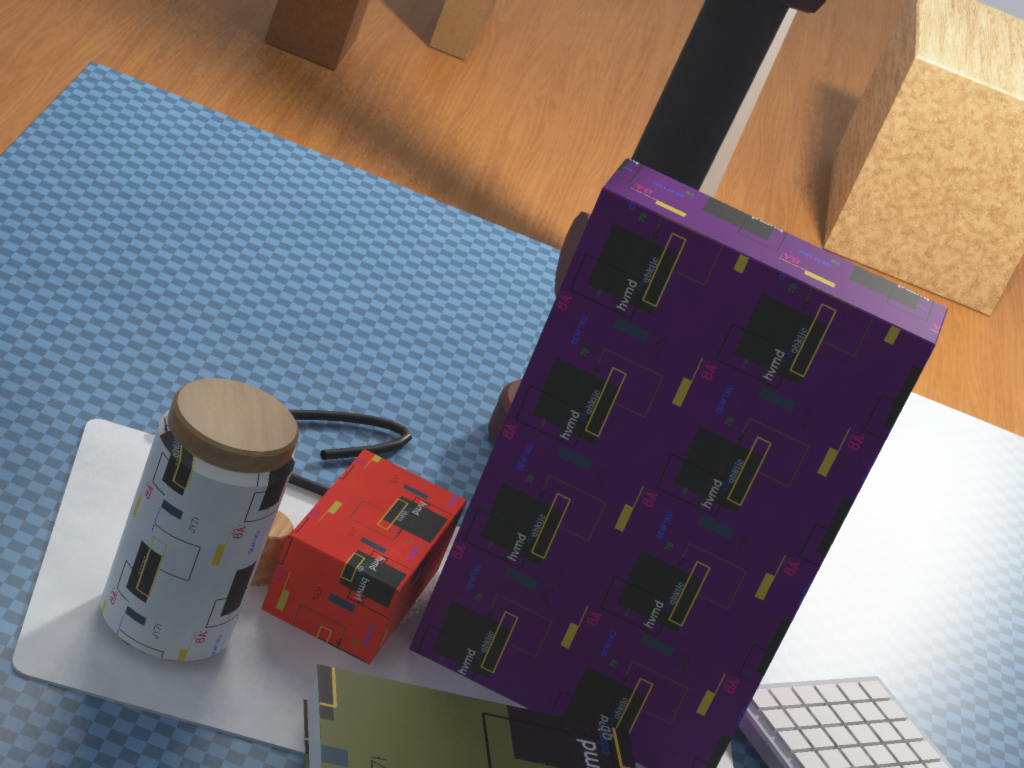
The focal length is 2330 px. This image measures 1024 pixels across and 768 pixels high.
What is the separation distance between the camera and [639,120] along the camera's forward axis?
434.3cm

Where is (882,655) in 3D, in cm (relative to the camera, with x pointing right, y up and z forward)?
(25.2, -18.5, 158.7)

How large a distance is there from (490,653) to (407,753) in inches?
4.96

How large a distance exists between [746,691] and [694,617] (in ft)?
0.178

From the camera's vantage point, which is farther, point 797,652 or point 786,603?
point 797,652

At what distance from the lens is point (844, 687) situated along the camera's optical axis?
1.502m

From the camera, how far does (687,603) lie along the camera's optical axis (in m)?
1.333

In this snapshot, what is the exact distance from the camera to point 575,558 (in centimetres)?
134.3

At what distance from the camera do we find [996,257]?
13.414ft

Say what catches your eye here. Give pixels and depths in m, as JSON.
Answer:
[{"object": "jar", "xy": [200, 519], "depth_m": 1.259}]

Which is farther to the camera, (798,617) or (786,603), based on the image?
(798,617)

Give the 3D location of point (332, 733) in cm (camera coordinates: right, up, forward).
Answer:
(-9.8, -19.0, 126.8)

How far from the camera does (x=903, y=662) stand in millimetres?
1589

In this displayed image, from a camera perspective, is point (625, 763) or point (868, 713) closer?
point (625, 763)

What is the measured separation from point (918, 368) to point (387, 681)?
0.348m

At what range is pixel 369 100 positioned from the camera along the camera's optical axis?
399.2cm

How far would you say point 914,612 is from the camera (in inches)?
64.95

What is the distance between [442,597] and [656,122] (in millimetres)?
348
